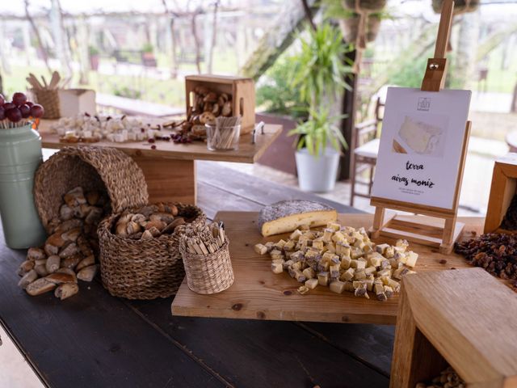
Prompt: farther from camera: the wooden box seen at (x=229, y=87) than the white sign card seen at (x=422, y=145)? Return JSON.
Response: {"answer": true}

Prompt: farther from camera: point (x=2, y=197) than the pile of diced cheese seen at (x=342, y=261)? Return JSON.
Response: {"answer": true}

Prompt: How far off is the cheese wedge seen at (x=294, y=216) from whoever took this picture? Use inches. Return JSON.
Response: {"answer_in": 70.2}

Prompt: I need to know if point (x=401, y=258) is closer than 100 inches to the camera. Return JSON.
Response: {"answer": true}

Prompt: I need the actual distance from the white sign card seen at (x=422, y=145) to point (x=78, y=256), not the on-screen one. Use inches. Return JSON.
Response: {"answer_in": 34.6}

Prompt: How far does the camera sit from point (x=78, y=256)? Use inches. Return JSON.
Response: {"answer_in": 69.5}

